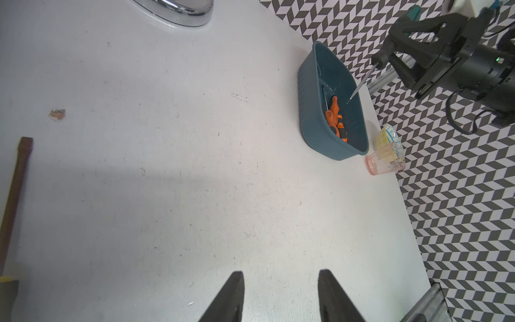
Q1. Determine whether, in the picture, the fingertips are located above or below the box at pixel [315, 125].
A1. The fingertips appear below the box at pixel [315, 125] in the picture.

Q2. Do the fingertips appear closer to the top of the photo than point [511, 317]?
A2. Yes.

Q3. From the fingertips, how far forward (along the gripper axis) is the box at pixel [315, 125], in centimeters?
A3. That'd be 26.5 centimeters.

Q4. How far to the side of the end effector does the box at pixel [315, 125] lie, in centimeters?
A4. It comes to 8.6 centimeters to the right.

